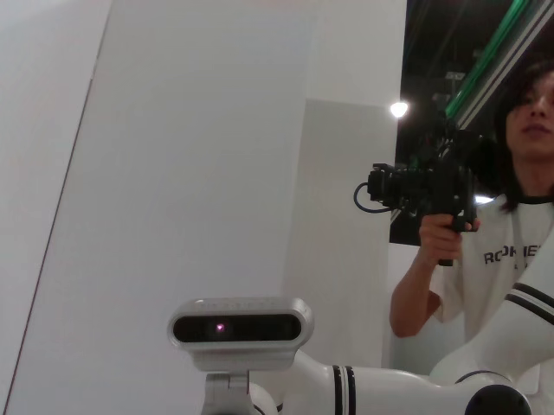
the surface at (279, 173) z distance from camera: 3.2 feet
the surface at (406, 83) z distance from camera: 16.3 feet
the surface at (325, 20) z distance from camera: 7.1 feet
